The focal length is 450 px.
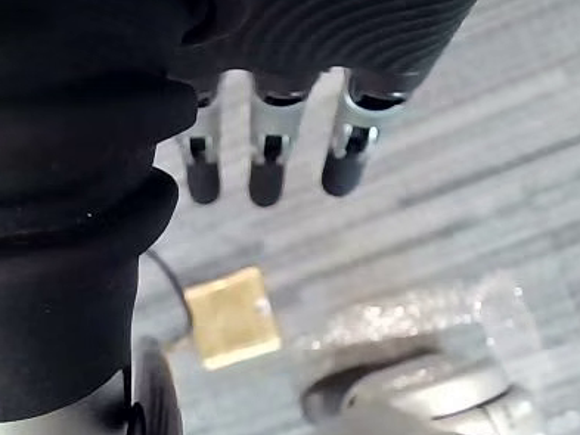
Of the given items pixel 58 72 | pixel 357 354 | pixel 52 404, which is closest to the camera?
pixel 58 72

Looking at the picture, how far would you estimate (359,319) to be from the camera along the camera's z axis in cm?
56.6

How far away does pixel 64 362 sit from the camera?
2.44 inches

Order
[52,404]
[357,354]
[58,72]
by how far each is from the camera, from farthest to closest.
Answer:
[357,354], [52,404], [58,72]

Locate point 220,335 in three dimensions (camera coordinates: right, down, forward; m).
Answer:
(-0.093, 0.159, 0.582)

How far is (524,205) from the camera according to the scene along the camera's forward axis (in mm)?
576

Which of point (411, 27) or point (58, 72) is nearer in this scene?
point (58, 72)

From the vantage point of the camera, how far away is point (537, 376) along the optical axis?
54.6 centimetres

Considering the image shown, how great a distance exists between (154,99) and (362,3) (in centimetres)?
3.3

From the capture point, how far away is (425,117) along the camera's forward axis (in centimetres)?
60.2

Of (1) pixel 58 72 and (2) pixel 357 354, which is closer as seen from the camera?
(1) pixel 58 72

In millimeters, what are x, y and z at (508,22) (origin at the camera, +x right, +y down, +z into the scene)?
(275, -245, 613)

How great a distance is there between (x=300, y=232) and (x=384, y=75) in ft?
1.609

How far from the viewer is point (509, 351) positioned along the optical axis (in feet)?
1.807

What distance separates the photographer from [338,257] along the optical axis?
581mm

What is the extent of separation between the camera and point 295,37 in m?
0.072

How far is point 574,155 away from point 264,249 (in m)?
0.396

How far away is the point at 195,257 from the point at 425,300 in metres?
0.303

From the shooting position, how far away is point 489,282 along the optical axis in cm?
56.4

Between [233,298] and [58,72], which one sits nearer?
[58,72]

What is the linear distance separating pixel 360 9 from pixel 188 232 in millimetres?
560

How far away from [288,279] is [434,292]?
0.182 m

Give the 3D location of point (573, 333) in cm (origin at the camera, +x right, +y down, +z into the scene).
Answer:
(33.5, 14.0, 55.2)
